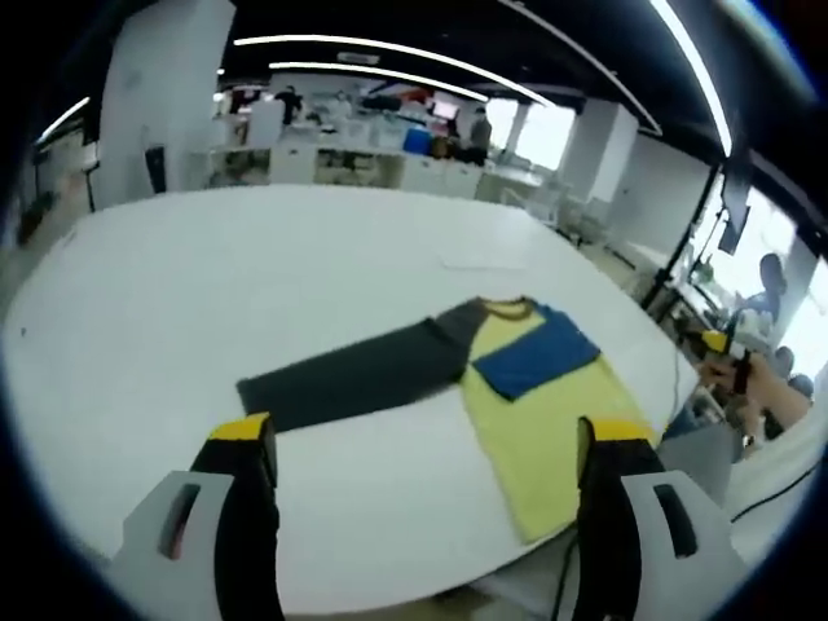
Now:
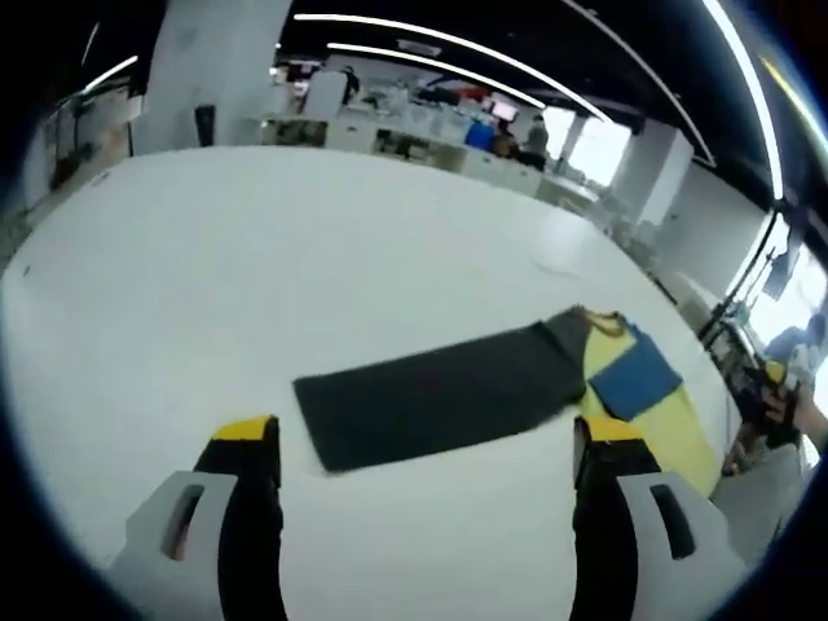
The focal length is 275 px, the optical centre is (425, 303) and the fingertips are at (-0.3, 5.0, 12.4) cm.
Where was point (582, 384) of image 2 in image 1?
[464, 366]
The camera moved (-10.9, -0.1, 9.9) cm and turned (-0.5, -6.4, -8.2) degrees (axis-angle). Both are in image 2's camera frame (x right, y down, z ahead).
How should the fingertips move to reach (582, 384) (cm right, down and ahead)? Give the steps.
Match in image 1: (464, 366)
Lens distortion: too large to triangulate
Depth by eye ≈ 29.1 cm
Right of the camera ≈ 19.6 cm
Down from the camera ≈ 10.2 cm
Offset = (right, down, depth) − fingertips = (19.6, 10.2, 29.1) − (-0.3, 5.0, 12.4) = (19.9, 5.2, 16.7) cm
Between the fingers? no
